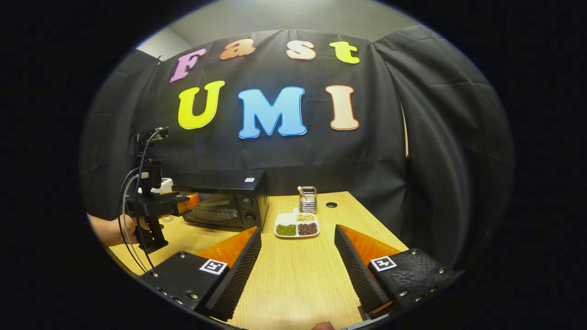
Q: What distance separates pixel (312, 176) from the camera?
A: 0.733 meters
Q: What distance separates pixel (367, 145) from the camera?
A: 0.713 meters
Q: What distance separates pixel (334, 176) from the camera?
A: 0.738 meters
Q: What distance separates pixel (407, 179) from the camera?
A: 0.709 meters
Q: What distance separates pixel (209, 107) from the camera?
A: 0.628 meters
